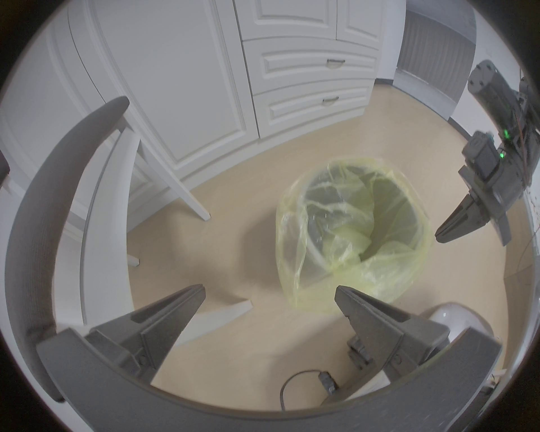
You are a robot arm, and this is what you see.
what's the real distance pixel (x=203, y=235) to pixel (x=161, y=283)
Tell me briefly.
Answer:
About 0.240 metres, straight-line.
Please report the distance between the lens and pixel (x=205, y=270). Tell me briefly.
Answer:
0.431 metres or so.
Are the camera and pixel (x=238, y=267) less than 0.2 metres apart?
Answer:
No
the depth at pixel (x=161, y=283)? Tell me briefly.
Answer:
Maybe 0.418 metres.
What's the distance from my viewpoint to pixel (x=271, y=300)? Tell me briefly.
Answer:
Roughly 0.370 metres from the viewpoint.
